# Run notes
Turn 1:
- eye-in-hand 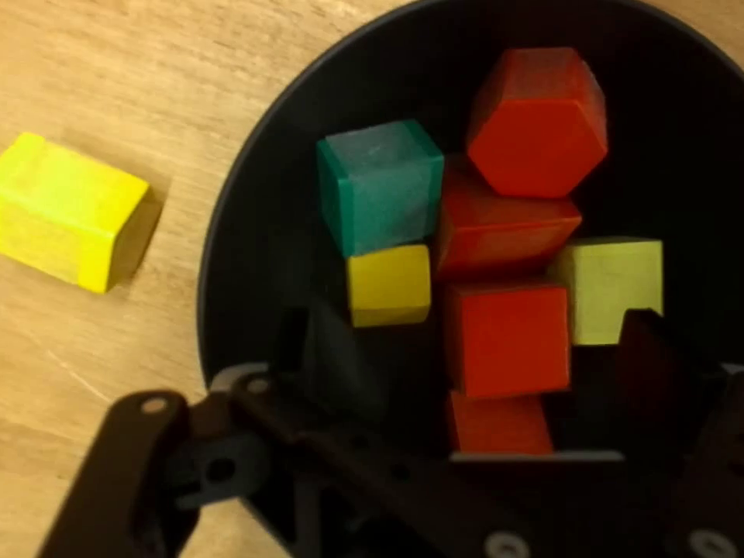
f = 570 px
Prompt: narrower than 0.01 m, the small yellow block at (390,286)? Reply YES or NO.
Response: NO

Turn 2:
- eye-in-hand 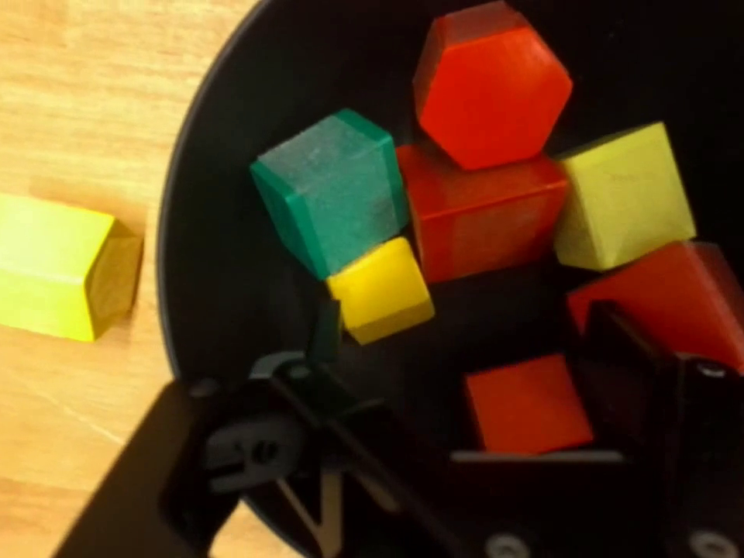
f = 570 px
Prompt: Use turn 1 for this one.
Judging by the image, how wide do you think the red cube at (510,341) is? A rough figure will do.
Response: 0.04 m

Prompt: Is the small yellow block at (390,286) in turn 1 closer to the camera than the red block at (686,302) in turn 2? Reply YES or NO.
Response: NO

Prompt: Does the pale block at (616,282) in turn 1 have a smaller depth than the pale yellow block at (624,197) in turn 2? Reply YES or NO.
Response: NO

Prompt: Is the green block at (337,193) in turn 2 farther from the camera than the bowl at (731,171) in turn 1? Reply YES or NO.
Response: NO

